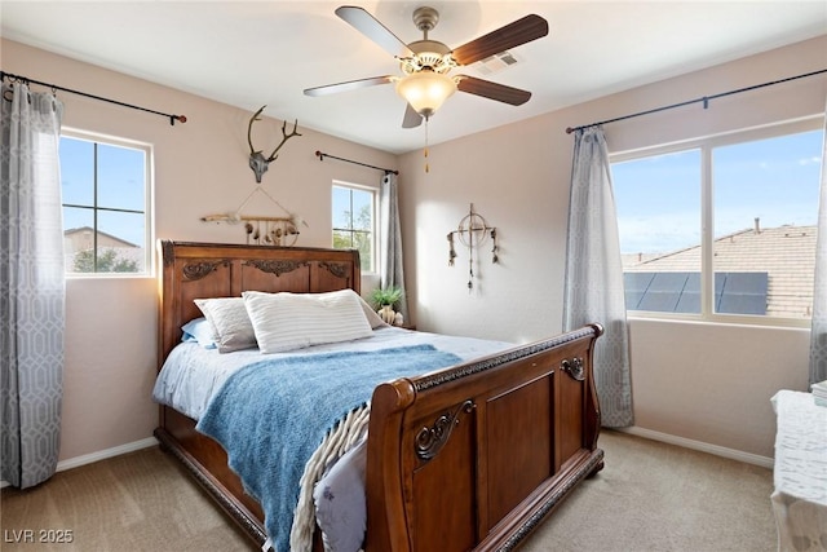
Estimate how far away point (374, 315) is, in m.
3.36
